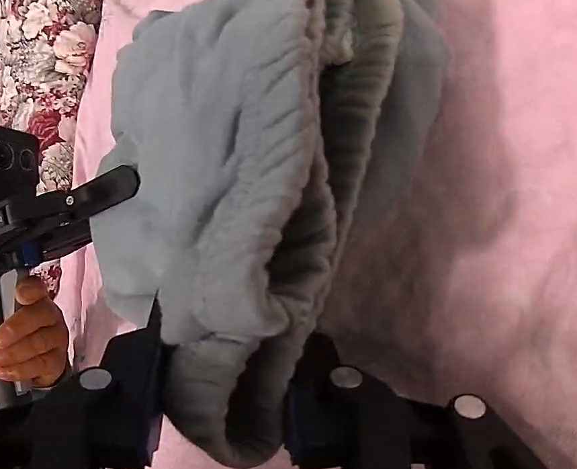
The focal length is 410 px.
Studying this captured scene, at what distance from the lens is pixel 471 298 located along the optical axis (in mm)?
95

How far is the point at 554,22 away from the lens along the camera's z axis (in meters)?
0.08

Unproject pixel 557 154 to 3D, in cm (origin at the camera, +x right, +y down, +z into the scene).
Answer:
(6.5, -1.7, 8.1)

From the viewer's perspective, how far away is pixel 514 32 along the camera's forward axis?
89 mm

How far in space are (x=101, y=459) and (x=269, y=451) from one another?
3.9cm

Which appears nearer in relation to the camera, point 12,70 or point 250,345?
point 250,345

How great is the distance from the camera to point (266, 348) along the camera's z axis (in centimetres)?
8.1

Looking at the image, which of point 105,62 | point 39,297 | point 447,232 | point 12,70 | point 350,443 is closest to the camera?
point 350,443

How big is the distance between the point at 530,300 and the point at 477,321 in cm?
1.5

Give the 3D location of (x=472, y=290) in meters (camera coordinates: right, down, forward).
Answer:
(0.046, 0.015, 0.096)

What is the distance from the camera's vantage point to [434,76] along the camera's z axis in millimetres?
95

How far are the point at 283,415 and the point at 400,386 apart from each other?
0.129ft

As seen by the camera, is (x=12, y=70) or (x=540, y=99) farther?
(x=12, y=70)

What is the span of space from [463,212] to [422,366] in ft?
0.13

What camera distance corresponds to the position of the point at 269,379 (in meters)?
0.08

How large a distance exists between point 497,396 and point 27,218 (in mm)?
214

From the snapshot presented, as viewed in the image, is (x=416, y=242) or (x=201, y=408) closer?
(x=201, y=408)

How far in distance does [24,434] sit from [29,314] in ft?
0.68

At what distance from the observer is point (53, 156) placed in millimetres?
523

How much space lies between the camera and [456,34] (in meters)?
0.10

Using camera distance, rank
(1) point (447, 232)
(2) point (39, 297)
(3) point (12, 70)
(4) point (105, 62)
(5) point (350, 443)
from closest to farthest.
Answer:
1. (5) point (350, 443)
2. (1) point (447, 232)
3. (2) point (39, 297)
4. (4) point (105, 62)
5. (3) point (12, 70)

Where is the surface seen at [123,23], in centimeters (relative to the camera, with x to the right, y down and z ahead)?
(-18.9, -24.8, 41.2)

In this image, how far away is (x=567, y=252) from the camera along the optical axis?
0.257 ft
